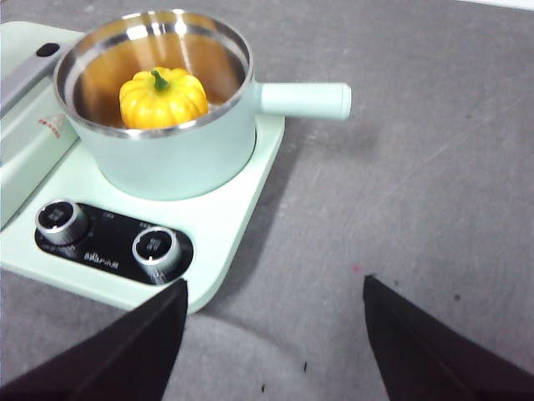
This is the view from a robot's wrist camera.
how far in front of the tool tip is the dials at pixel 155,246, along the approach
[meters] 0.149
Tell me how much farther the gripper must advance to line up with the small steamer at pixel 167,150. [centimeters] 17.1
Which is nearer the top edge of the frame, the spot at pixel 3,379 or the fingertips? the fingertips
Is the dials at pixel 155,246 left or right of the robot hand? left
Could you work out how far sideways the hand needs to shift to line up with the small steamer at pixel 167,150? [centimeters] left 8.0
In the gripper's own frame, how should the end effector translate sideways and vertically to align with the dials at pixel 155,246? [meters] left 0.090, down 0.065
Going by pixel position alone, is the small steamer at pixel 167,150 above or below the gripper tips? above
